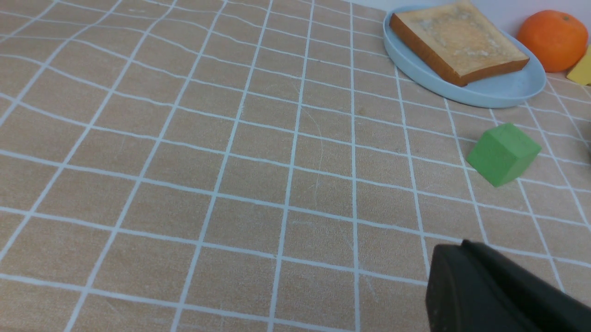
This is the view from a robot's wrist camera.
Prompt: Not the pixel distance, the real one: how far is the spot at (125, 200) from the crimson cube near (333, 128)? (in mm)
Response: I can't find the crimson cube in this picture.

Prompt: Along the viewing direction, how far away is the spot at (175, 109)? (in mm)
Response: 324 mm

Prompt: How far apart are the spot at (230, 286) and the green cube near (503, 152) in real space, point to point? (in mm)
Response: 231 mm

